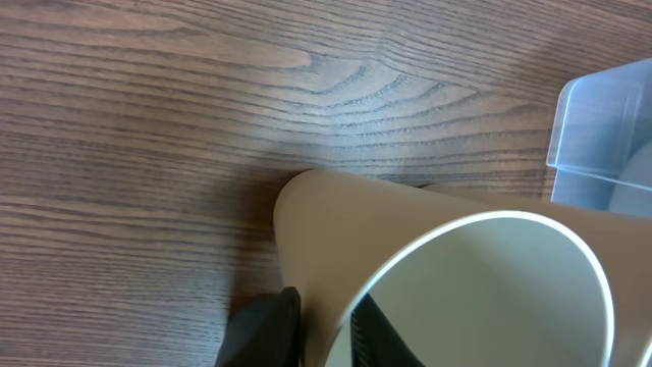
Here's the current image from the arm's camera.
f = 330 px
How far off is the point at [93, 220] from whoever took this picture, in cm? Roughly 21.9 centimetres from the viewpoint.
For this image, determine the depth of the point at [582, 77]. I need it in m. Somewhere near 0.264 metres.
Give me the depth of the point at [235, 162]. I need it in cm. Somewhere near 22.9 centimetres.
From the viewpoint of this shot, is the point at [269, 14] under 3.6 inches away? nope
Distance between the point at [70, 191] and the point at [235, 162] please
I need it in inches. Just about 4.2 inches.
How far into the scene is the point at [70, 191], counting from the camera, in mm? About 213 millimetres.
